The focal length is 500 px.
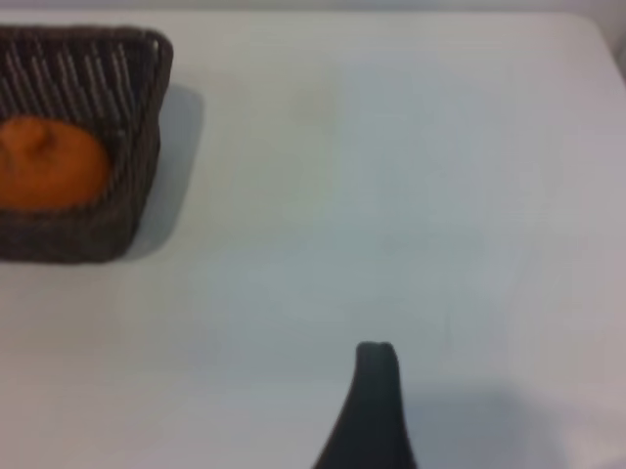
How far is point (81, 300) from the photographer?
37.2 centimetres

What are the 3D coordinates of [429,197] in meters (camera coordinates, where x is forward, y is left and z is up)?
(0.411, -0.093, 0.021)

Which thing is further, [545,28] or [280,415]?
[545,28]

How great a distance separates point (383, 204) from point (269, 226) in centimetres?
9.5

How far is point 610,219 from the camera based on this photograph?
388mm

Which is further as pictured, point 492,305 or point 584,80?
point 584,80

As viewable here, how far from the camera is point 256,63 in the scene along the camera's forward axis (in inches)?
21.84

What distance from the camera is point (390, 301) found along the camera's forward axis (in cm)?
36.0

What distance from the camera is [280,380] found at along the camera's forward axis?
332 millimetres

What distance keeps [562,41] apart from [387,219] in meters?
0.33

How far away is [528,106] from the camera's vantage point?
0.48 metres

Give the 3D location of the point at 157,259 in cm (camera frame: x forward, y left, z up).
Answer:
(38.9, 12.2, -2.8)

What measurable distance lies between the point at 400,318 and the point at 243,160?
0.20 metres

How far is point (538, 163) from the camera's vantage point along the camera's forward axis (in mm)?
428

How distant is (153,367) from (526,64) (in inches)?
18.25

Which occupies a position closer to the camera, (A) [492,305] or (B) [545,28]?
(A) [492,305]

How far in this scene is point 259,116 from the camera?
490 millimetres
